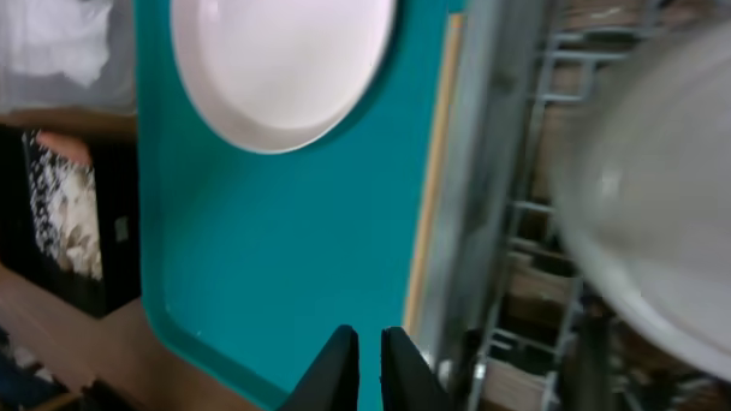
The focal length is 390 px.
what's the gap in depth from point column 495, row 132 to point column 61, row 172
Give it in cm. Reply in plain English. By about 31.3 centimetres.
